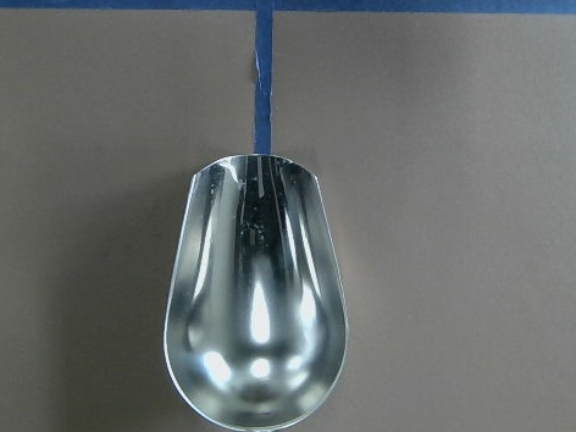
Q: what is distance of the empty metal scoop seen at 255,298 to the camera
Options: 0.316 m | 1.006 m | 0.564 m
A: 0.316 m
Q: From the empty metal scoop seen at 255,298, how far is the spot at pixel 233,232?
Options: 0.039 m | 0.023 m | 0.013 m
A: 0.039 m
Q: The spot at pixel 537,381 and the spot at pixel 99,66: distance?
Options: 0.694 m | 0.325 m
A: 0.325 m
